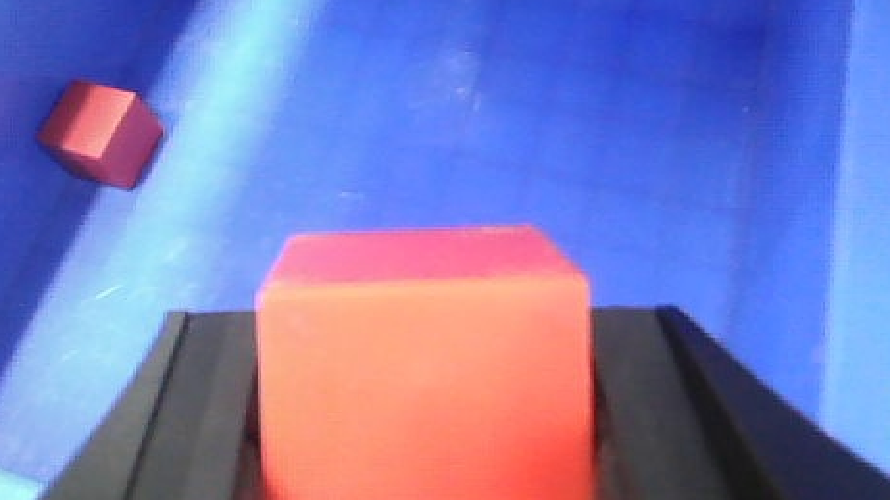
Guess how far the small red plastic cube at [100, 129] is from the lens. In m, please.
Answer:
0.421 meters
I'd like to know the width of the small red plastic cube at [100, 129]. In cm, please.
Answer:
4.7 centimeters
